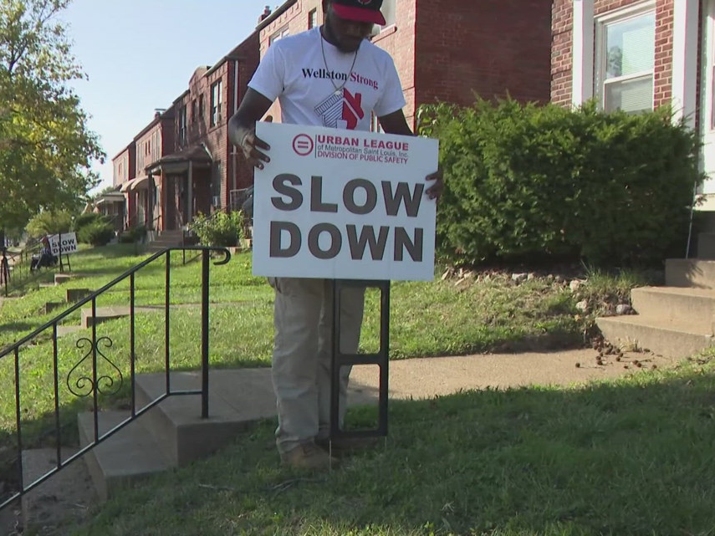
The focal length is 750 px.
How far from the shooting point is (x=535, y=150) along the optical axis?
7239mm

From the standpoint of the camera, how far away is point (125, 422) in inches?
164

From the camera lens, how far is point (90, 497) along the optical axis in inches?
159

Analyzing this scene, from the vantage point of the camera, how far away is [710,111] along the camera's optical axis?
28.8 ft

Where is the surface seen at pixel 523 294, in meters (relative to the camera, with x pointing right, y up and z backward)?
(1.60, -0.26, -7.15)

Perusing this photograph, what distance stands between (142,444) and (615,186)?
16.0 feet

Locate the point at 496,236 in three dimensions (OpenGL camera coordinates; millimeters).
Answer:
(1426, 326, -7648)

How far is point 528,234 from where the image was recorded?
7.41 m

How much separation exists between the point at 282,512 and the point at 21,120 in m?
31.0

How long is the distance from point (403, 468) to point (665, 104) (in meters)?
6.44

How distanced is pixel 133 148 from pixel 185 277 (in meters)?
42.8

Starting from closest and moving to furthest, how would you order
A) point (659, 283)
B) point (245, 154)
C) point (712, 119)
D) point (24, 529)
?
point (245, 154) < point (24, 529) < point (659, 283) < point (712, 119)

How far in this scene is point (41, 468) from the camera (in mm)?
4390

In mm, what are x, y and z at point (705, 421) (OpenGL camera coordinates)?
(1543, -679, -3297)

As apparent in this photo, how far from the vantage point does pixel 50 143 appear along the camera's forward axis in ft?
99.6

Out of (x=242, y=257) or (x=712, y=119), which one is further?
(x=242, y=257)

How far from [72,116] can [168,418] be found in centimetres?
2893

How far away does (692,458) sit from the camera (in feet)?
9.41

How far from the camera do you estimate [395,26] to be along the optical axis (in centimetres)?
1521

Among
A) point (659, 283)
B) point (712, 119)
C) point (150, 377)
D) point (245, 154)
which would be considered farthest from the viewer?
point (712, 119)

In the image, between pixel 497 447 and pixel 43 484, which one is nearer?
pixel 497 447

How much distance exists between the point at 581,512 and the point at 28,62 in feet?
105

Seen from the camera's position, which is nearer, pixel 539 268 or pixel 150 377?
pixel 150 377
